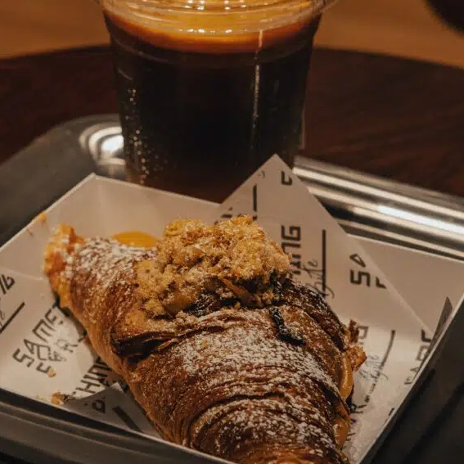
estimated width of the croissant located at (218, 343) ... 7.2 cm
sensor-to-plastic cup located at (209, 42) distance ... 59.7 cm
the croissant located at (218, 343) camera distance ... 53.1 cm
